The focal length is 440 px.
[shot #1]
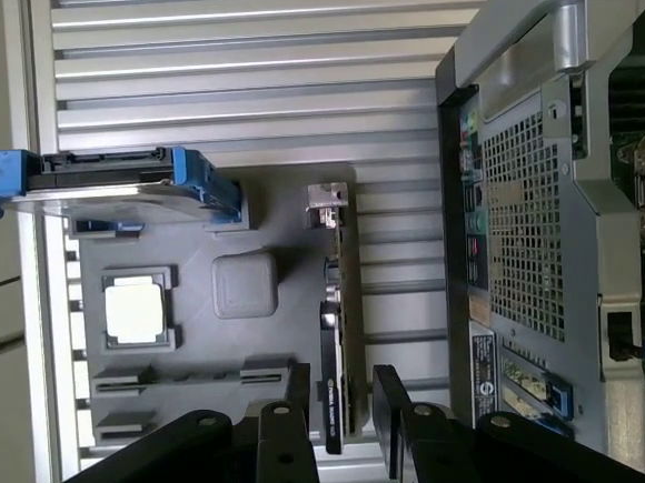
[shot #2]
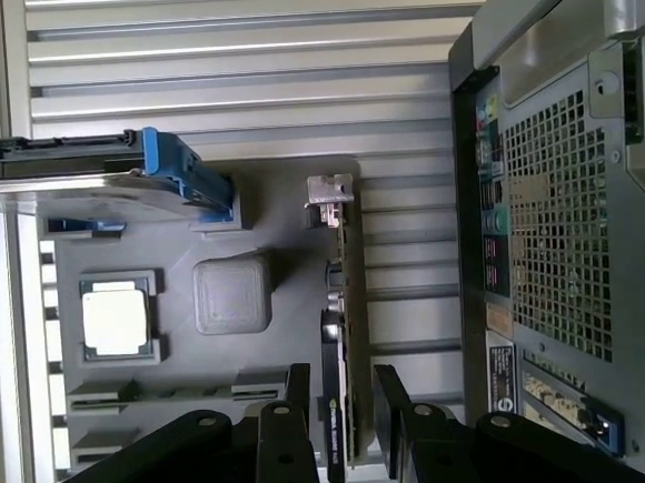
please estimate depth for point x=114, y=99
The estimated depth of point x=114, y=99 from the camera is 30.9cm.
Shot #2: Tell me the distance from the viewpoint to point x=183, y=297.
The camera is separated from point x=183, y=297 by 30.4cm.
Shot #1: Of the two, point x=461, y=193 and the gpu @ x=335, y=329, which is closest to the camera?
Comparing point x=461, y=193 with the gpu @ x=335, y=329, the nearer to the camera is the gpu @ x=335, y=329.
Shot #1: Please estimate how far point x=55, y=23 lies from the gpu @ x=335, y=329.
As the crow flies, point x=55, y=23 to the gpu @ x=335, y=329 is 32.3cm.
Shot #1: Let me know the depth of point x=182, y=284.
From where the picture was taken, point x=182, y=284 is about 33.6cm away.
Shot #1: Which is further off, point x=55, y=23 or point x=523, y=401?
Between point x=55, y=23 and point x=523, y=401, the more distant from the lens is point x=55, y=23.
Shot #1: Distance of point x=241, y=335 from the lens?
The distance from the camera to point x=241, y=335 is 33.8cm.
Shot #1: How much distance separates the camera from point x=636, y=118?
Point x=636, y=118 sits 32.5cm from the camera.
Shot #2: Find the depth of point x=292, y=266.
The camera sees point x=292, y=266 at a depth of 30.6cm.
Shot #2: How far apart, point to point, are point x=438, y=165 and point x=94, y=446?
The direct distance between point x=438, y=165 and point x=94, y=446 works out to 30.0cm.
